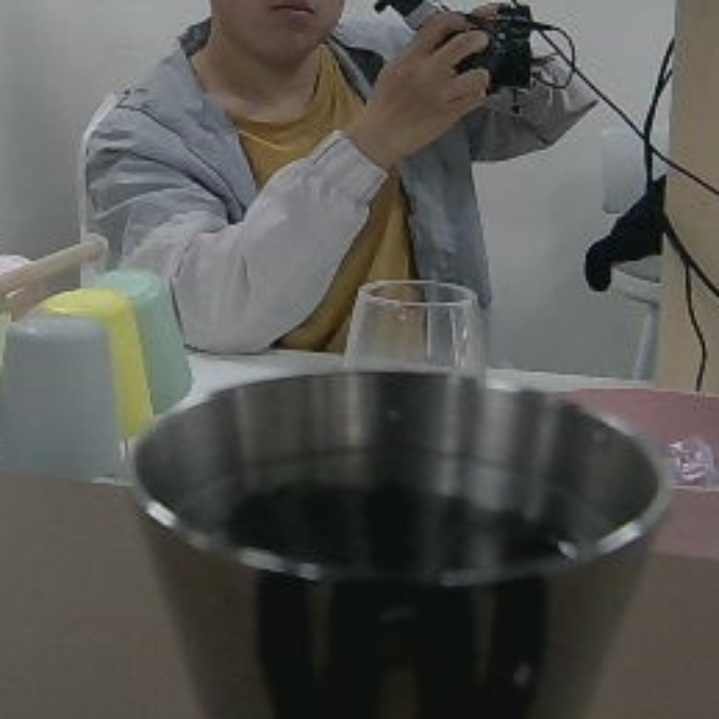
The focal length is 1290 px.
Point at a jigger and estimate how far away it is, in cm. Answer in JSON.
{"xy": [398, 656], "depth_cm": 11.9}
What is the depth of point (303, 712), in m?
0.123
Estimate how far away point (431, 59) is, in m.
1.212
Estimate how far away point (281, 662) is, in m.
0.123
